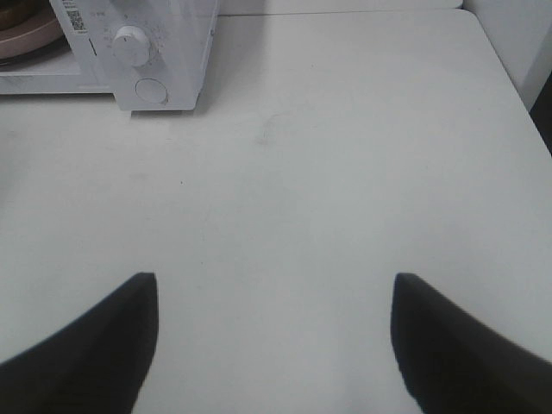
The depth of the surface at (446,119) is 0.512 meters.
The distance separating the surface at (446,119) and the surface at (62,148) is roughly 0.451 meters.
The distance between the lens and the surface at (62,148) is 0.506 meters.
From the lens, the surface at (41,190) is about 0.467 meters away.
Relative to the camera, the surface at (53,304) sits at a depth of 0.382 meters.
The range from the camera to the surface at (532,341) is 0.343 meters.
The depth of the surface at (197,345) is 0.352 meters.
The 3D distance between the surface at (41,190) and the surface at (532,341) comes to 0.485 meters.
